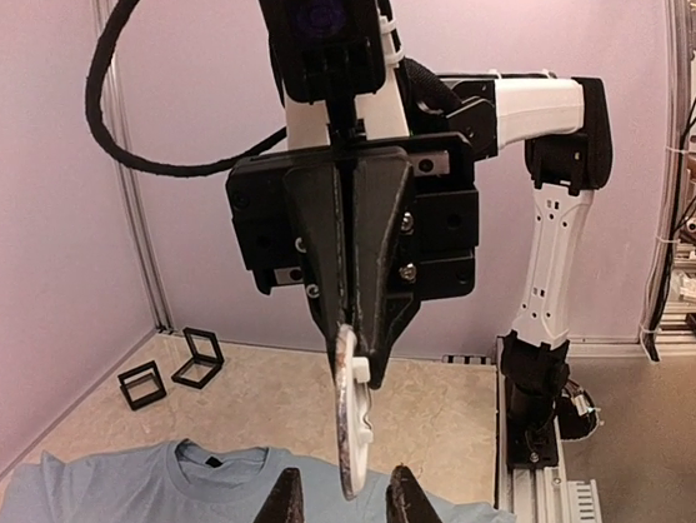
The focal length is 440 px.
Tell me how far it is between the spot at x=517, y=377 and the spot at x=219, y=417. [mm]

About 447 millimetres, straight-line.

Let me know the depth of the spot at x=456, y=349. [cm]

Maybe 82.2 centimetres.

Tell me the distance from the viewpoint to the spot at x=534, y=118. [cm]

About 34.0 centimetres.

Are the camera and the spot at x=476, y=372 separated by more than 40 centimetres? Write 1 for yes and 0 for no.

1

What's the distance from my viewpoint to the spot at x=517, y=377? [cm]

It's 51.7 centimetres away.

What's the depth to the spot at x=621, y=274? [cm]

67.1 centimetres.

